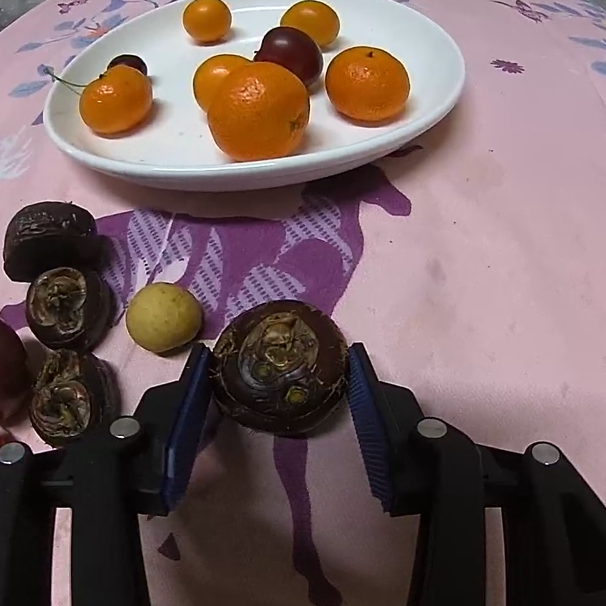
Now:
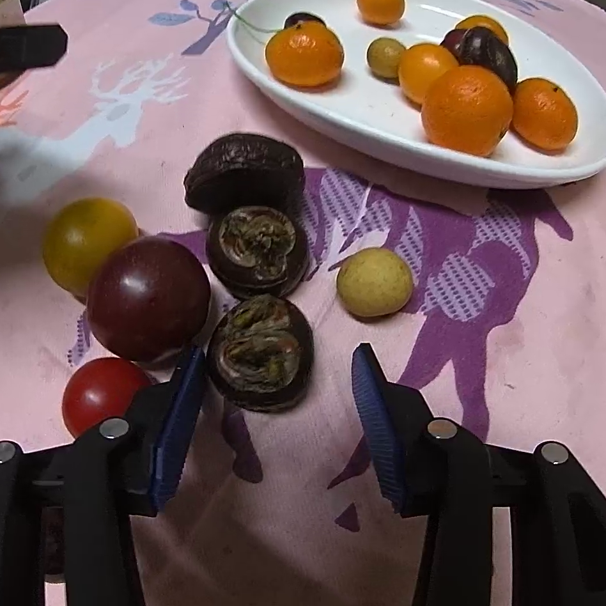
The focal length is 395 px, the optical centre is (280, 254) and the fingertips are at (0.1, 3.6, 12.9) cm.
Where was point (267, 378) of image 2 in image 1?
[67, 424]
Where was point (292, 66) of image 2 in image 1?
[96, 117]
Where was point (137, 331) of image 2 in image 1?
out of view
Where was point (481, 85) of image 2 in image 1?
[256, 82]
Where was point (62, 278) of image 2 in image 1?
out of view
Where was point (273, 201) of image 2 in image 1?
[70, 259]
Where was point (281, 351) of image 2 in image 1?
[74, 398]
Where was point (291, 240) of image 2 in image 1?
[82, 293]
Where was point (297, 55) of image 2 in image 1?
[98, 106]
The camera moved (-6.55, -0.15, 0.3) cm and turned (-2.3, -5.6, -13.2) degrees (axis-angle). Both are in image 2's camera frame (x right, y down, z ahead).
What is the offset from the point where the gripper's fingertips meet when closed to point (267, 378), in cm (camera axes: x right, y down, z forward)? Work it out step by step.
Match in image 1: (67, 424)
Lens distortion: too large to triangulate
Depth ≈ 11.0 cm
Right of the camera ≈ -0.4 cm
Down from the camera ≈ 3.6 cm
Offset = (right, down, depth) - fingertips = (-0.4, 3.6, 11.0) - (0.1, 3.6, 12.9) = (-0.5, 0.0, -1.9) cm
Between the fingers? yes
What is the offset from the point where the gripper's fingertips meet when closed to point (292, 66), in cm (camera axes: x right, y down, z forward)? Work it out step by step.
Match in image 1: (96, 117)
Lens distortion: too large to triangulate
Depth ≈ 19.3 cm
Right of the camera ≈ 0.7 cm
Down from the camera ≈ -10.0 cm
Offset = (right, down, depth) - fingertips = (0.7, -10.0, 19.3) - (0.1, 3.6, 12.9) = (0.6, -13.6, 6.4) cm
Between the fingers? no
